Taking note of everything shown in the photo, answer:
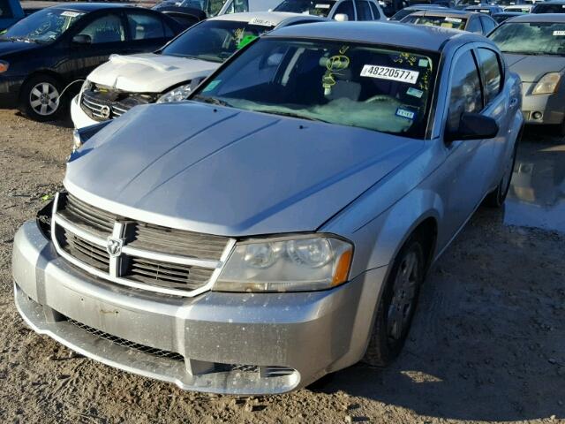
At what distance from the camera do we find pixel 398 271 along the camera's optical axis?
3.00 meters

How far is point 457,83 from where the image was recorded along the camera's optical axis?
3943 millimetres

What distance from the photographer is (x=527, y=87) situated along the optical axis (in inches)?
327

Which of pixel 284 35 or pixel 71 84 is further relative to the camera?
pixel 71 84

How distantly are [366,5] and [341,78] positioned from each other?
361 inches

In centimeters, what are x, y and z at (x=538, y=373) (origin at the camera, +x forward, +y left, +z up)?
(327, -134, -84)

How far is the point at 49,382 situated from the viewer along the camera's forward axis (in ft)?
9.92

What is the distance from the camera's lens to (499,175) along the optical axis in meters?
5.14

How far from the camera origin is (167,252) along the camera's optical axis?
2584 millimetres

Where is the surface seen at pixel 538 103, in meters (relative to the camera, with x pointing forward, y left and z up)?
(8.20, -3.36, 1.42)

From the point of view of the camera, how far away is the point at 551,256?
4.74 meters

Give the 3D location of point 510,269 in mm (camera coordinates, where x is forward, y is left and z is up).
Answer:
(4488, -1636, -415)

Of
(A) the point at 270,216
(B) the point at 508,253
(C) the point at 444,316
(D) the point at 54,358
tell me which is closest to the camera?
(A) the point at 270,216

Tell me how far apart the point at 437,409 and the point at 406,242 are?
80cm

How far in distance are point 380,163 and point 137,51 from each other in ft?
23.8

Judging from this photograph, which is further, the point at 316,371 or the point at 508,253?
the point at 508,253

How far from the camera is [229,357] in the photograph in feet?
8.28

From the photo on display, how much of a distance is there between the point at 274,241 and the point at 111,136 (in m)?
1.32

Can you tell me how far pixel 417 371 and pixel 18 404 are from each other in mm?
1944

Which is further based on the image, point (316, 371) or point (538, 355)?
point (538, 355)

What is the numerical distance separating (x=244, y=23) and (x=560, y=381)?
20.4 feet

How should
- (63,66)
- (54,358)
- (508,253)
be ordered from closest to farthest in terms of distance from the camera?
(54,358), (508,253), (63,66)

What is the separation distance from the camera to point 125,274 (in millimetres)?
2664
